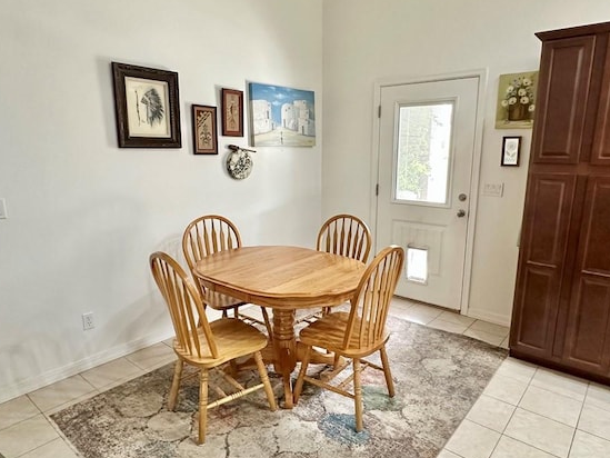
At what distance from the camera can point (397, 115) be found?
3529mm

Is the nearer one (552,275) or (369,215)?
(552,275)

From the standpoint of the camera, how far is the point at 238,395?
2.03 metres

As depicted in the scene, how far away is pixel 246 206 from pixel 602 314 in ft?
8.77

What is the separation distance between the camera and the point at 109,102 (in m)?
2.51

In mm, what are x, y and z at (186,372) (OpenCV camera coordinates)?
(-743, 903, 2496)

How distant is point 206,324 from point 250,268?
575mm

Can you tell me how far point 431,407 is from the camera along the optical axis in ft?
7.09

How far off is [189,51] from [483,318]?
10.3 ft

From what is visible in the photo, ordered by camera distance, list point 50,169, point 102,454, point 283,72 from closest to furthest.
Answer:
point 102,454, point 50,169, point 283,72

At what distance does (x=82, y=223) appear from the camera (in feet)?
8.17

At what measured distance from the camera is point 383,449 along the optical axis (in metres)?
1.85

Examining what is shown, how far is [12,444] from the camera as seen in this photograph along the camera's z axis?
197 centimetres

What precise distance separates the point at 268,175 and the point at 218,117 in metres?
0.71

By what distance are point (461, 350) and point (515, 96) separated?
1.90 metres

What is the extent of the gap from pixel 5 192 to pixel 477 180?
3.15 metres

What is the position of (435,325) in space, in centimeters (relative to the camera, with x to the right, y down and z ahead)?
(108, 80, 322)

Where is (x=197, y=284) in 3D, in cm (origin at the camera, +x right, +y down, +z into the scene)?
(-67, 34, 249)

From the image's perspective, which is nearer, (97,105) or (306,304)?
(306,304)

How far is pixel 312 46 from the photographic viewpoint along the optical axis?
3.87m

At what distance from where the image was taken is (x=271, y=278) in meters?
2.12

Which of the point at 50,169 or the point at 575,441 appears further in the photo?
the point at 50,169

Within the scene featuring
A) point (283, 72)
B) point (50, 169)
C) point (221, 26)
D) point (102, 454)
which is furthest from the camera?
point (283, 72)
